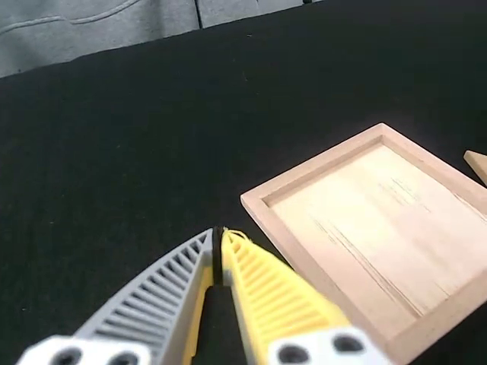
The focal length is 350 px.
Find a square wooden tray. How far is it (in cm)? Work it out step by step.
Position in the image: (365, 220)
Opposite edges: (326, 150), (463, 318)
Size in the image = √((463 − 326)² + (318 − 150)²) = 217 px
Actual size ≈ 12.0 cm
Distance from the camera = focal length × actual size / size in the image = 350 × 12.0 / 217 = 19.4 cm
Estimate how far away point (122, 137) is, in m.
0.28
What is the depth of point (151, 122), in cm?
28.5
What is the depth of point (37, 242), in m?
0.23
